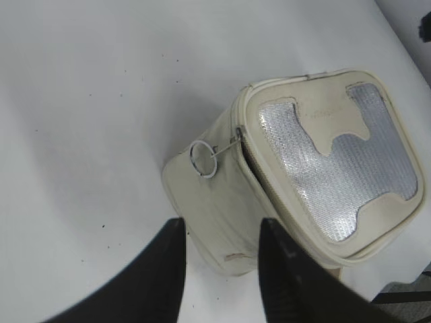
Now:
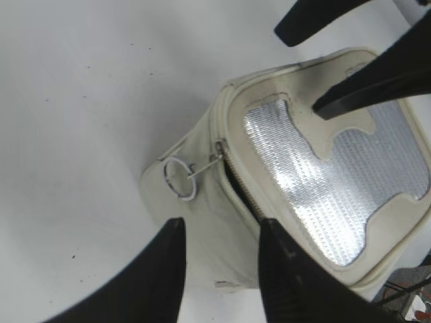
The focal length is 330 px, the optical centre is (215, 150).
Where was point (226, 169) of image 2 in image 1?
[243, 150]
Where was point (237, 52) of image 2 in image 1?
[252, 72]
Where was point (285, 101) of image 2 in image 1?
[293, 104]
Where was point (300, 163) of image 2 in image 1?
[303, 155]
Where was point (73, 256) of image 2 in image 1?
[103, 226]
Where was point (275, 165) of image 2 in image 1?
[283, 153]
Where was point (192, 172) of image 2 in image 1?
[214, 152]
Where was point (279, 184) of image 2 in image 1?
[285, 168]
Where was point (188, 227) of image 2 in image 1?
[204, 207]
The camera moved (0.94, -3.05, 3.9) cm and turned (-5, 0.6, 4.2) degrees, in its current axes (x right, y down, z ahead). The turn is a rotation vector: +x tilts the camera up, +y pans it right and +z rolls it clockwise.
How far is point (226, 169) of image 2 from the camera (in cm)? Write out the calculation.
In image 1: (243, 150)
Lens distortion: small
Corrected for the turn = (243, 150) rotated by (5, -0.6, -4.2) degrees = (238, 119)
Parallax in y = 119 − 169 = -50 px
Pixels from centre = 119 − 150 = -31 px
Depth = (focal length × move down − pixels from centre × move ahead) / parallax = (330 × (-3.05) − (-31) × 3.9) / (-50) = (-1006.5 − (-120.9)) / (-50) = -885.6 / (-50) = 17.7 cm
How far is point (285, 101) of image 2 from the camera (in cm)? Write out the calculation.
In image 1: (293, 104)
Lens distortion: small
Corrected for the turn = (293, 104) rotated by (5, -0.6, -4.2) degrees = (286, 69)
Parallax in y = 69 − 101 = -32 px
Pixels from centre = 69 − 150 = -81 px
Depth = (focal length × move down − pixels from centre × move ahead) / parallax = (330 × (-3.05) − (-81) × 3.9) / (-32) = (-1006.5 − (-315.9)) / (-32) = -690.6 / (-32) = 21.6 cm
